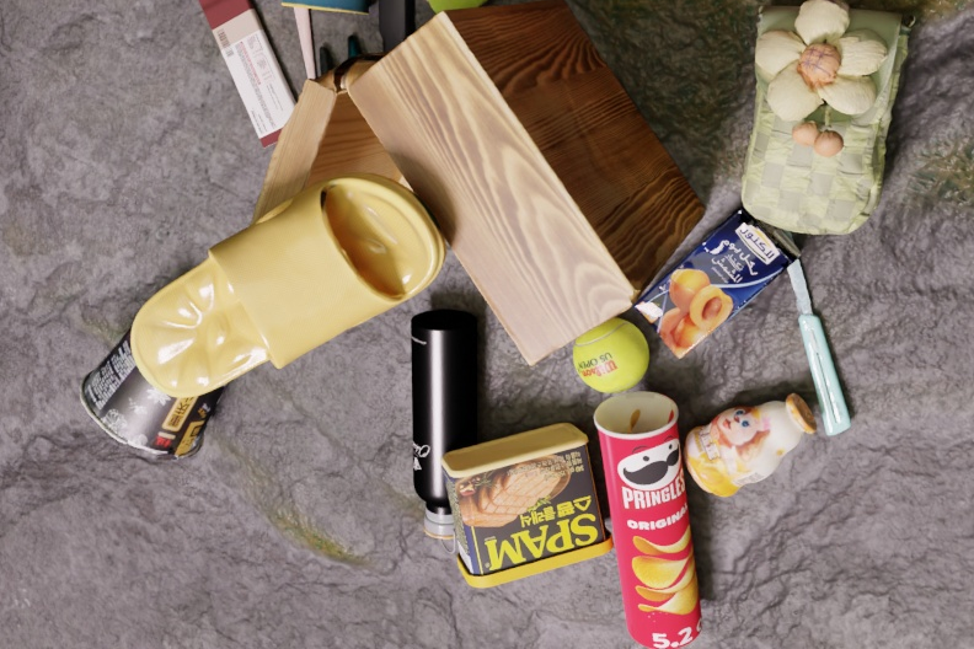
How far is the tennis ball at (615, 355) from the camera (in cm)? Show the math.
Opposite edges: (572, 355), (649, 355)
Real size ~ 6.7 cm
Size in the image = 649 - 572 = 77 px
Focal length ~ 1130 px
Distance from the camera = focal length * real size / size in the image = 1130 * 6.7 / 77 = 98.3 cm
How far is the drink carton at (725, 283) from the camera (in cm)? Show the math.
Opposite edges: (657, 334), (769, 233)
Real size ~ 12.6 cm
Size in the image = sqrt((769 - 657)**2 + (334 - 233)**2) = 151 px
Distance from the camera = focal length * real size / size in the image = 1130 * 12.6 / 151 = 94.3 cm
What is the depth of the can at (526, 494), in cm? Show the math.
Opposite edges: (453, 527), (597, 488)
Real size ~ 13.3 cm
Size in the image = sqrt((597 - 453)**2 + (527 - 488)**2) = 149 px
Distance from the camera = focal length * real size / size in the image = 1130 * 13.3 / 149 = 100.9 cm
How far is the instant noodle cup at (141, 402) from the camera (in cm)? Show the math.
Opposite edges: (86, 375), (202, 442)
Real size ~ 13.4 cm
Size in the image = sqrt((202 - 86)**2 + (442 - 375)**2) = 134 px
Distance from the camera = focal length * real size / size in the image = 1130 * 13.4 / 134 = 113.0 cm
